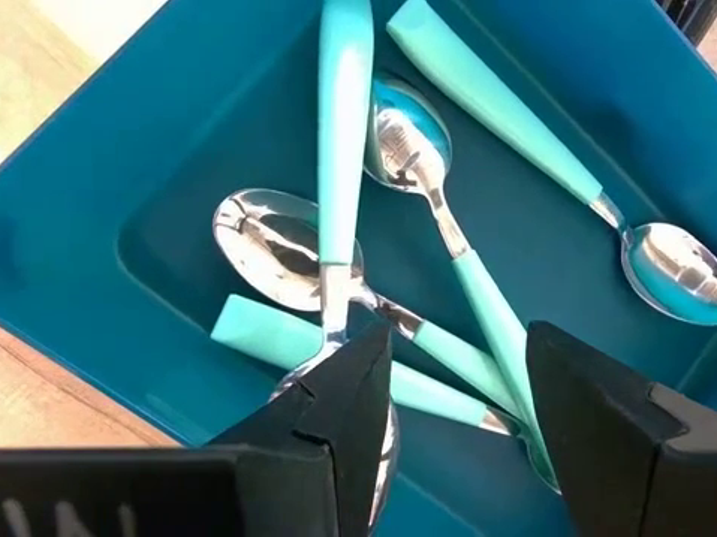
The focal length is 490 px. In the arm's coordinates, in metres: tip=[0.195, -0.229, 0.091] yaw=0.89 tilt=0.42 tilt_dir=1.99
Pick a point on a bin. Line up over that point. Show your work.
Bin: at (69, 193)
Spot straight below the gripper: (407, 315)
Error right in the image ≈ -0.105 m
Error up in the image ≈ 0.039 m
Image right, in the arm's axes = (cos(yaw), sin(yaw)) = (cos(0.89), sin(0.89)) = (0.629, 0.777)
Image up, in the arm's axes = (-sin(yaw), cos(yaw)) = (-0.777, 0.629)
Move = error right · image right + error up · image up = -0.105 · (0.629, 0.777) + 0.039 · (-0.777, 0.629) = (-0.096, -0.057) m
Goal = tip + move = (0.195, -0.229) + (-0.096, -0.057) = (0.099, -0.286) m
Distance to move = √((-0.096)² + (-0.057)²) = 0.112 m
Lined up already (within 0.02 m)? 0.112 ≥ 0.02, so no
